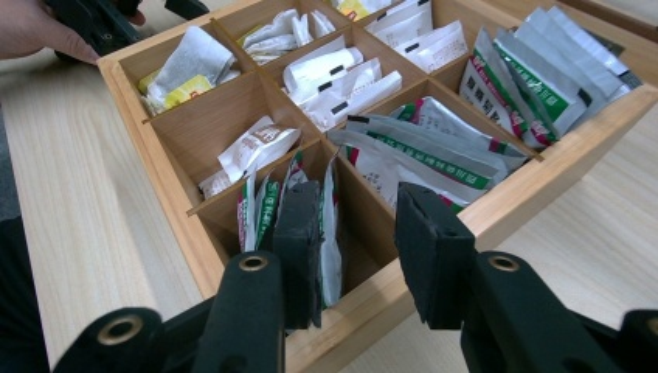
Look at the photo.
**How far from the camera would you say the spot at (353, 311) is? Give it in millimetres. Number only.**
119

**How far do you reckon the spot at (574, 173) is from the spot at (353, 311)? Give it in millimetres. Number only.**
147

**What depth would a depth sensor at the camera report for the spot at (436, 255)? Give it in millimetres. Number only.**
72

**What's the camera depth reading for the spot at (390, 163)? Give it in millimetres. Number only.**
160

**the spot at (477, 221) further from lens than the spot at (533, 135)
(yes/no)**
no

